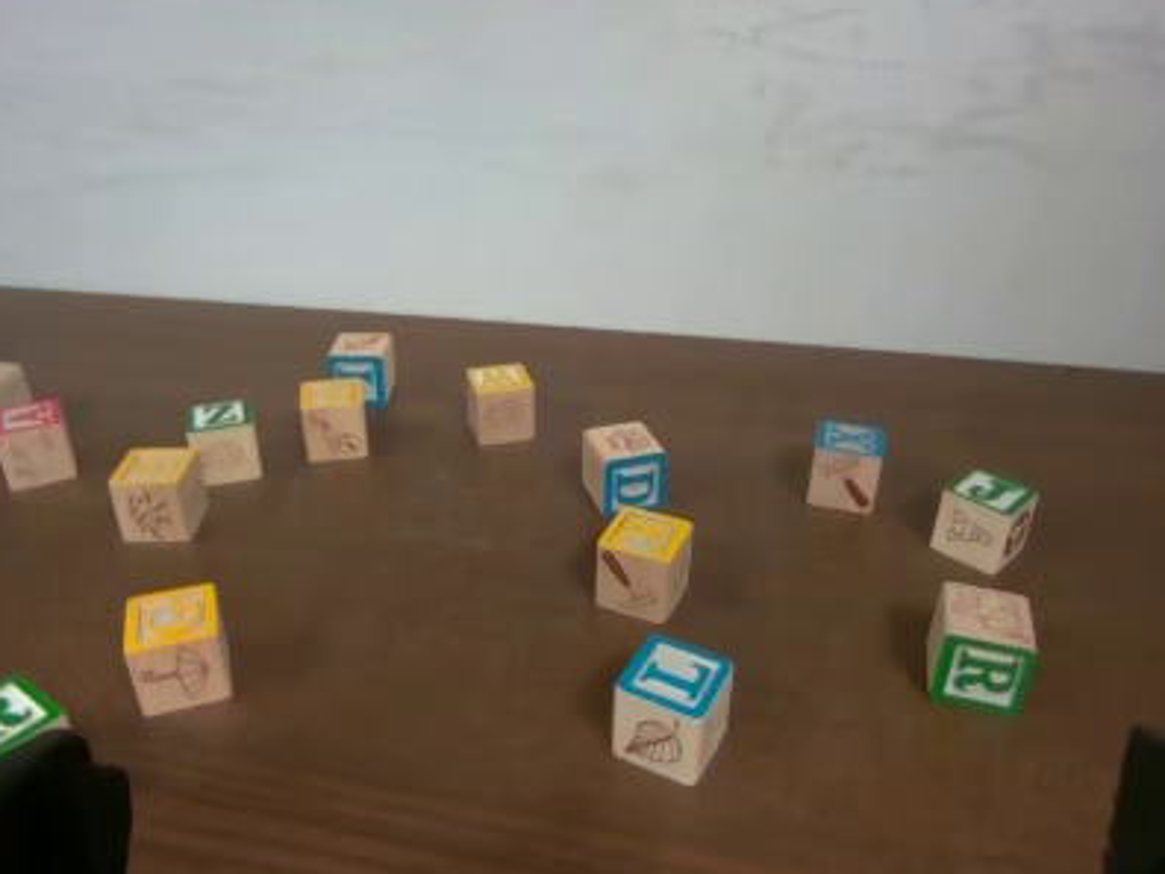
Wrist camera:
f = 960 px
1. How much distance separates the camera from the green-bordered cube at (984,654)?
333 millimetres, roughly.
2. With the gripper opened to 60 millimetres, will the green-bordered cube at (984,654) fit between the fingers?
yes
